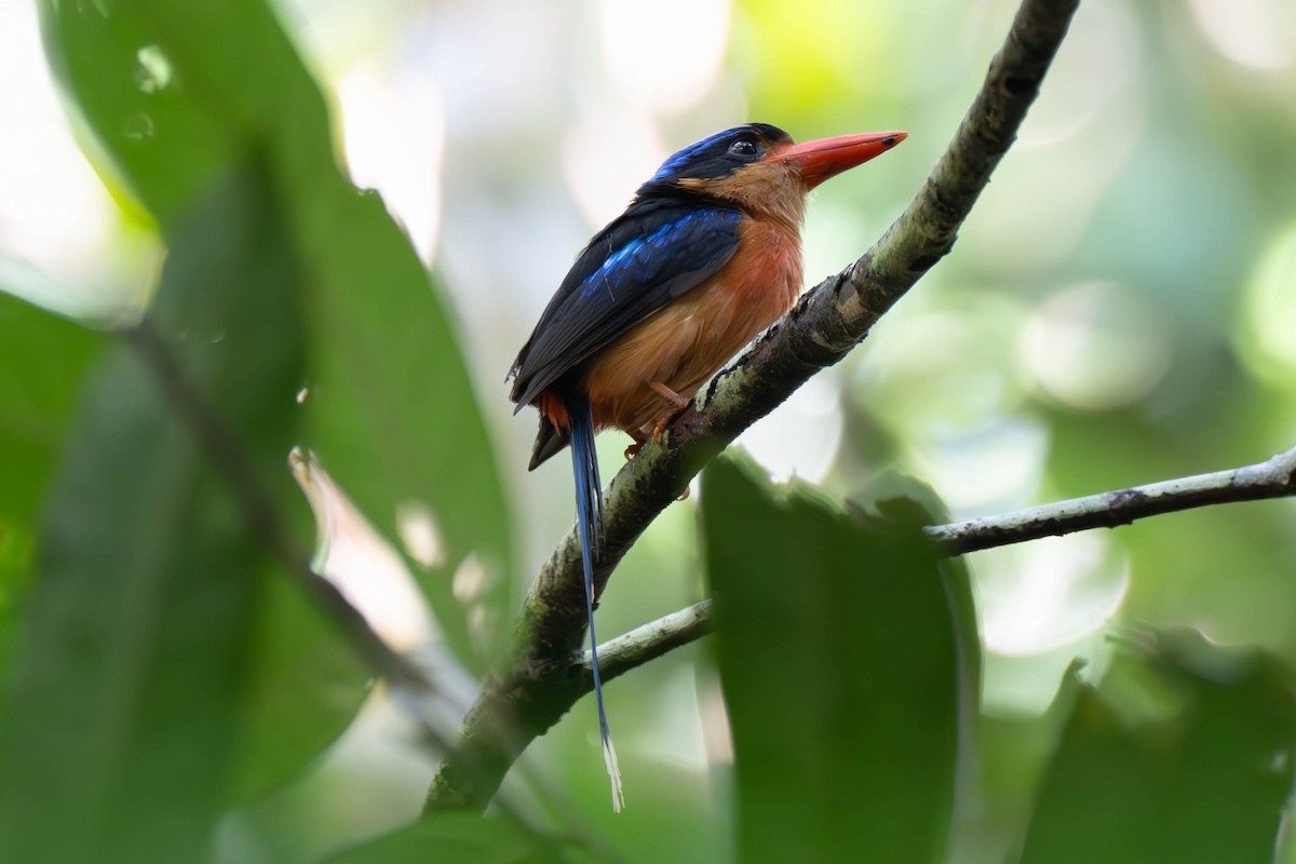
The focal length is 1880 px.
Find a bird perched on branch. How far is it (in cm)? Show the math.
Location: (670, 305)
Edges: (613, 802), (773, 129)
Span in the image = √((773 - 613)² + (802 - 129)²) = 692 px
Real span ≈ 20.0 cm
Depth = focal length × real span / span in the image = 1880 × 20.0 / 692 = 54.3 cm
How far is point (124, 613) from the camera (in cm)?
25.6
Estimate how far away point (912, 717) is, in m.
0.258
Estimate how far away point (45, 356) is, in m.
0.271
